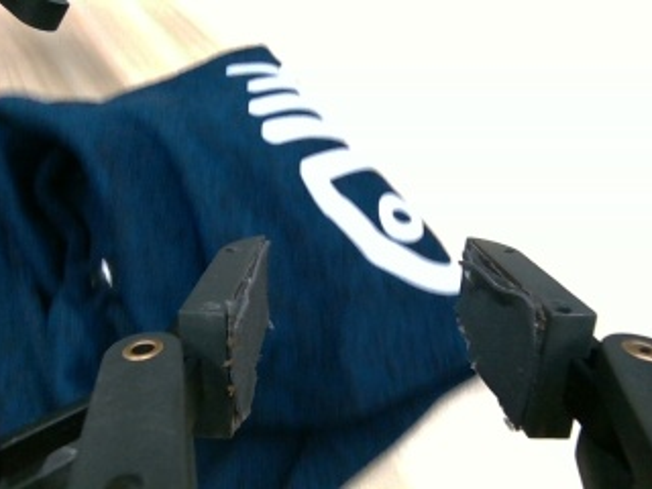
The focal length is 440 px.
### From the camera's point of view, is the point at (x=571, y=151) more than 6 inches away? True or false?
True

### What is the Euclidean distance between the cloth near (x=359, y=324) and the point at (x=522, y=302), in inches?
3.6 inches

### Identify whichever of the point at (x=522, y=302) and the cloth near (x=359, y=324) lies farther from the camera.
The cloth near (x=359, y=324)

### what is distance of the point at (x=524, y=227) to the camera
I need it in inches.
9.1 inches

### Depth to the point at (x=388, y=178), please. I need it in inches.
9.5 inches

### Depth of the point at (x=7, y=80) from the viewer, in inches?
10.4 inches

